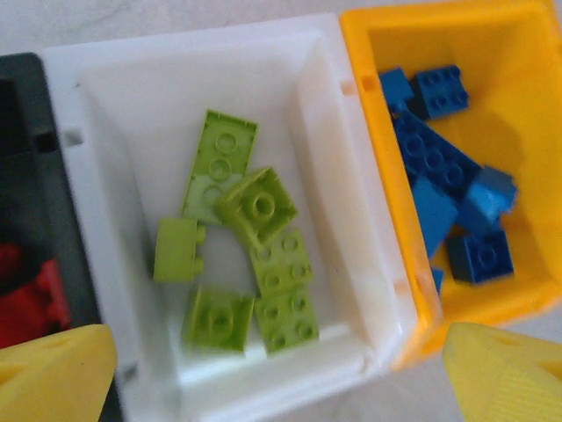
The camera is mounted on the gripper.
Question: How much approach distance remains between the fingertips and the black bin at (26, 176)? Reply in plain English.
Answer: Estimated 11.2 cm.

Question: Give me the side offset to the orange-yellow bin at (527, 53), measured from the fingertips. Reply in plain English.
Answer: My estimate is 13.1 cm to the right.

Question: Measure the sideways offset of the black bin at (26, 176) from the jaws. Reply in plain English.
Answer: Best guess: 13.9 cm to the left.

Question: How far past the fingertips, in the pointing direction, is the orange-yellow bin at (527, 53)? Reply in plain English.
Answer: It's 12.9 cm.

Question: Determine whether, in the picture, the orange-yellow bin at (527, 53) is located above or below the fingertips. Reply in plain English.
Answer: In the picture, the orange-yellow bin at (527, 53) is above the fingertips.

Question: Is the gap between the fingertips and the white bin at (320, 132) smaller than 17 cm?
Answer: yes

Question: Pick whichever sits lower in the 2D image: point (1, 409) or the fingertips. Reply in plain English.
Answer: In the 2D image, point (1, 409) appears lower than the fingertips.

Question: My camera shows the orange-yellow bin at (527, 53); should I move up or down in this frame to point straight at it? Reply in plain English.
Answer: I'd say up.

